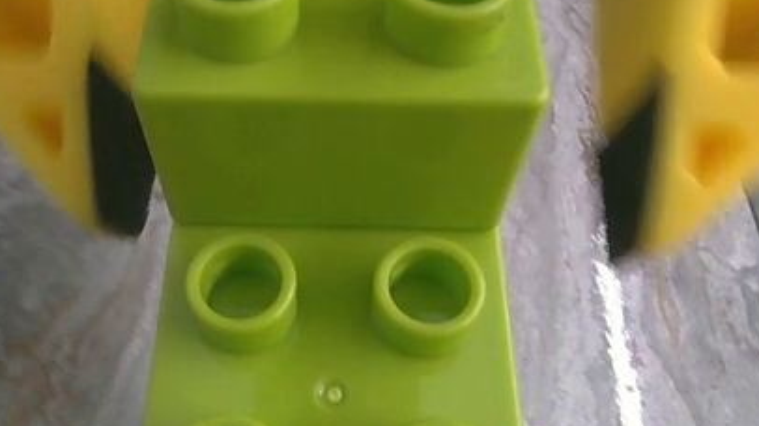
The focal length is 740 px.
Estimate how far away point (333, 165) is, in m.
0.061
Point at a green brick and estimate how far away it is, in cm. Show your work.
Pixel: (296, 109)
Opposite edges: (151, 20), (536, 24)
Size in pixels = sqrt((536 - 151)**2 + (24 - 20)**2) = 385 px
Real size ~ 3.2 cm
Depth = focal length * real size / size in pixels = 740 * 3.2 / 385 = 6.2 cm
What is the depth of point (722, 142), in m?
0.080
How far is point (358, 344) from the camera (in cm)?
6.1
